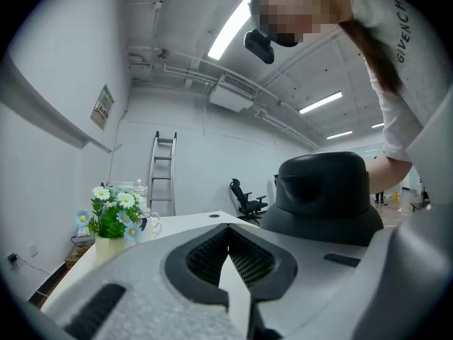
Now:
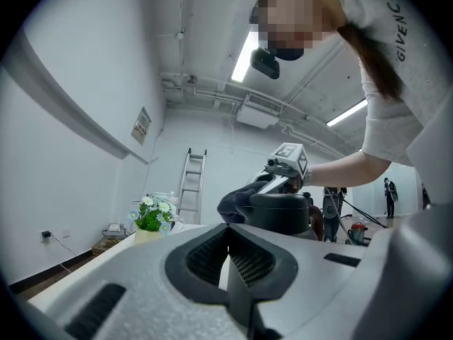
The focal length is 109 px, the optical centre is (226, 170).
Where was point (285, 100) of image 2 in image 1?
[261, 84]
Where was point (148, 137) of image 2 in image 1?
[110, 120]
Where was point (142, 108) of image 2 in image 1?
[104, 87]
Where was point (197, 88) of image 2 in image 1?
[168, 64]
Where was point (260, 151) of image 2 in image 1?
[233, 135]
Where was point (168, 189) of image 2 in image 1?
[135, 177]
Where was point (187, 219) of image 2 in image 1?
[160, 211]
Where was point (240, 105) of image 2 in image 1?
[214, 85]
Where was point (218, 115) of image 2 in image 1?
[189, 95]
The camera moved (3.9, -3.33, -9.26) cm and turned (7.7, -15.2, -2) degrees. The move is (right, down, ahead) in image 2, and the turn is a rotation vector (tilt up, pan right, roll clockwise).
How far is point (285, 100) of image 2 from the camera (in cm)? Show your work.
Match in image 1: (261, 84)
Lens distortion: too large to triangulate
Depth ≈ 236.1 cm
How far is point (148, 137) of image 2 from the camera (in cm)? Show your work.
Match in image 1: (110, 120)
Lens distortion: too large to triangulate
Depth ≈ 185.3 cm
